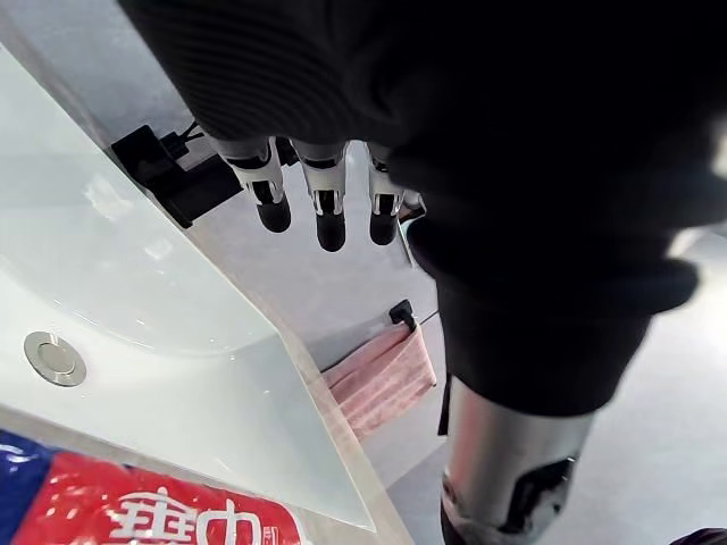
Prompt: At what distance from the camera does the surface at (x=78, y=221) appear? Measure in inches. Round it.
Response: That's 12 inches.

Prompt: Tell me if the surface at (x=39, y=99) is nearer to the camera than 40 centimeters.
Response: yes

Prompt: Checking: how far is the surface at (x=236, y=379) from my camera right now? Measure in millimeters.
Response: Approximately 436 millimeters.

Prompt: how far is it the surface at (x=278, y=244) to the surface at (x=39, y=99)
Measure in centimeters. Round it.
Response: roughly 36 centimeters

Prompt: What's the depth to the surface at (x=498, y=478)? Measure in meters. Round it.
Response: Around 0.07 meters.

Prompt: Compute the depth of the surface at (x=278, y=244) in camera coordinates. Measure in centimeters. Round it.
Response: Somewhere near 60 centimeters.

